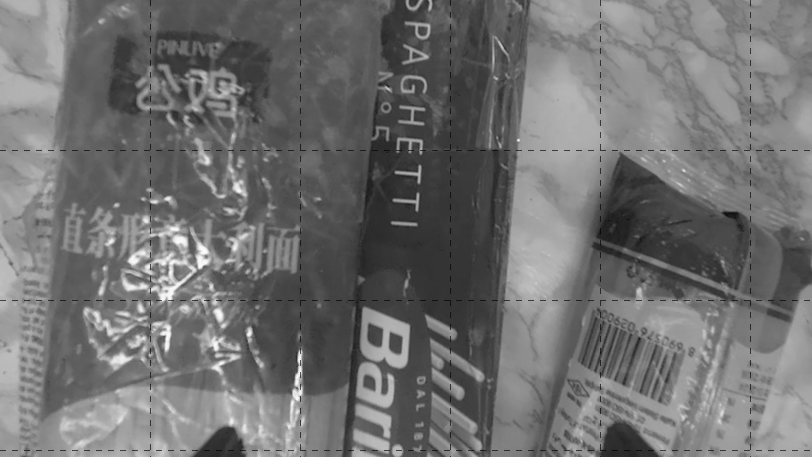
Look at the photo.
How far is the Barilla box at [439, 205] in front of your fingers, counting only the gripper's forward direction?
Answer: Approximately 7.0 cm.
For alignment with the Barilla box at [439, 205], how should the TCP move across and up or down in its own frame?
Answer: That's 0.9 cm right and 1.2 cm up.
